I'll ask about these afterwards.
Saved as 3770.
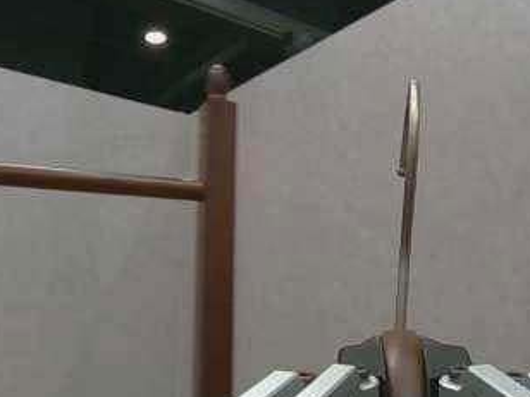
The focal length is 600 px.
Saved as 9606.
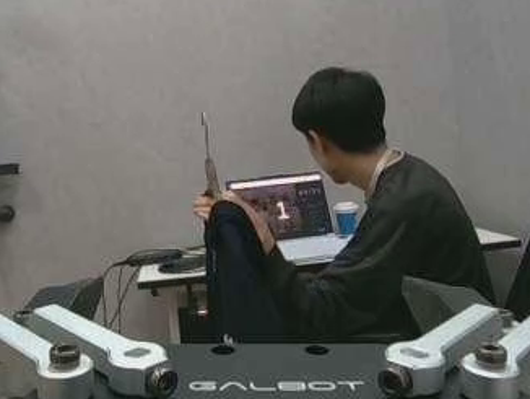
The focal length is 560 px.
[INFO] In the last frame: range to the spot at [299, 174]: 2.12 m
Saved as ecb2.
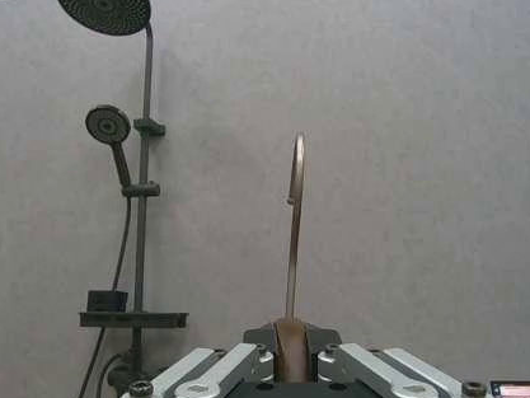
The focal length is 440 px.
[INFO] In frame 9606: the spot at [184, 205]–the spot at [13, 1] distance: 1.02 m
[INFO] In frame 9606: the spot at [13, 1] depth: 2.00 m
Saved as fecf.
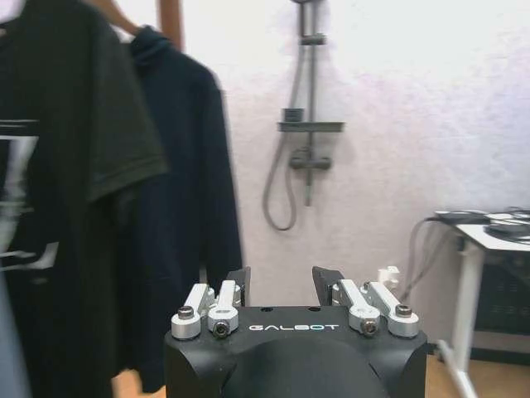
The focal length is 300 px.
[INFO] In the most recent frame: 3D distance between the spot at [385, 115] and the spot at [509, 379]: 1.35 m
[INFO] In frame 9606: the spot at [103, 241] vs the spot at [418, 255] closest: the spot at [418, 255]
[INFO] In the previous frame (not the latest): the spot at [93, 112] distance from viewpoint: 1.17 m
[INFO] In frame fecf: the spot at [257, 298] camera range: 1.65 m
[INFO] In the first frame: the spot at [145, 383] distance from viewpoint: 2.44 m
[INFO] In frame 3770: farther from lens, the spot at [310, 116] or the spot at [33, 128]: the spot at [33, 128]
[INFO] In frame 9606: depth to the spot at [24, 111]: 2.06 m
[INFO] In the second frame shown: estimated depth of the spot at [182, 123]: 2.18 m
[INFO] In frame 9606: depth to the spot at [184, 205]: 2.20 m
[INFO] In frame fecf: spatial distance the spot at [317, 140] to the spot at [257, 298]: 0.91 m
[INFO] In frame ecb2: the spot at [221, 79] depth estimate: 1.36 m
